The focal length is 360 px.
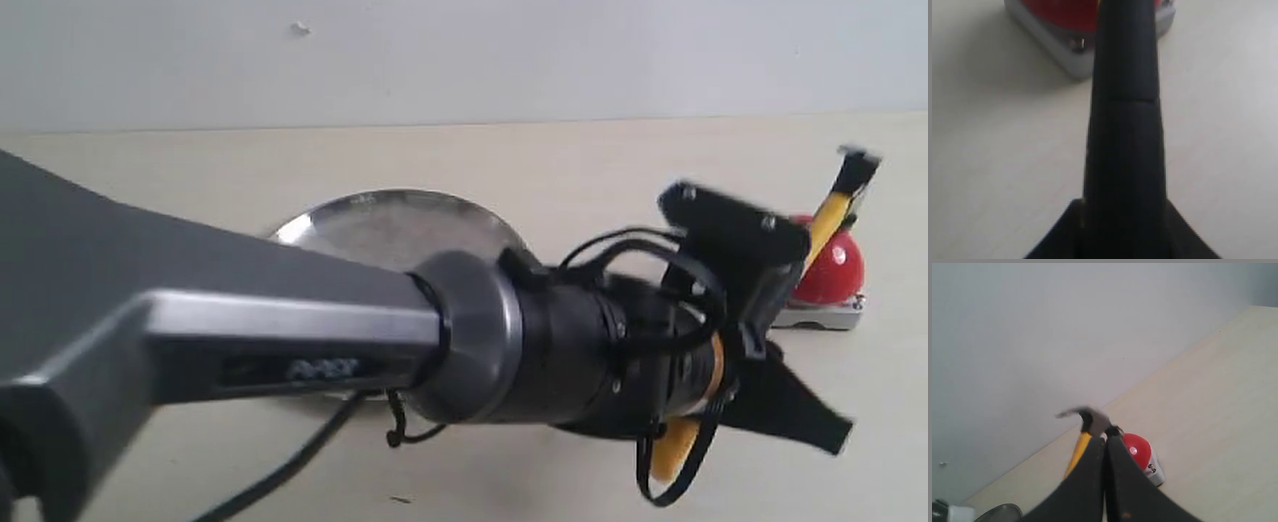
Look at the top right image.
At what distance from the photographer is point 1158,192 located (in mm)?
87

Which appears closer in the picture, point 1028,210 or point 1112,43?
point 1112,43

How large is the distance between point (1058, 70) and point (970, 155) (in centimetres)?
7.3

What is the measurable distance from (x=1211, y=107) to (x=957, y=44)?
0.164m

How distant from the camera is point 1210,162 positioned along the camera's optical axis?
7.91 inches

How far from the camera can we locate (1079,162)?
0.649ft

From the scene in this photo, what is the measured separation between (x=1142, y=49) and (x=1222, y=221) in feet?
0.388

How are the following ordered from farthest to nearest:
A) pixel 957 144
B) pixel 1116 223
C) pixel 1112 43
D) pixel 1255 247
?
pixel 957 144
pixel 1255 247
pixel 1112 43
pixel 1116 223

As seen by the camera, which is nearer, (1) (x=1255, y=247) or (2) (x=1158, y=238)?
(2) (x=1158, y=238)

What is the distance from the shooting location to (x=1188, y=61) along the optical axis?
0.782 feet

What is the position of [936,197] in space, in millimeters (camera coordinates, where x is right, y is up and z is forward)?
(-83, -34, 184)

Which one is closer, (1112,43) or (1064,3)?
(1112,43)

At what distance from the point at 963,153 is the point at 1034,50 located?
80mm

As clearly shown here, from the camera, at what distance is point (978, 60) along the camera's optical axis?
22.9 cm

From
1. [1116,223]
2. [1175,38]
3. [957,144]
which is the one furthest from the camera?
[1175,38]

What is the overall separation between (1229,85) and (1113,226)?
0.175 metres

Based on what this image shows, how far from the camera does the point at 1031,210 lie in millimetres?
183

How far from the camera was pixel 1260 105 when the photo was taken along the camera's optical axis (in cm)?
22.3

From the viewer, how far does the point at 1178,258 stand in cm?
7.8

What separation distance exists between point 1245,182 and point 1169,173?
42mm

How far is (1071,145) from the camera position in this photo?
0.203 meters

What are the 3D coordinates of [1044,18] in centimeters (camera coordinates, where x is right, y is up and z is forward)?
(-3.4, 6.2, 20.6)

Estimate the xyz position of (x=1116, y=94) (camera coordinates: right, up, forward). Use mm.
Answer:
(3, 9, 95)
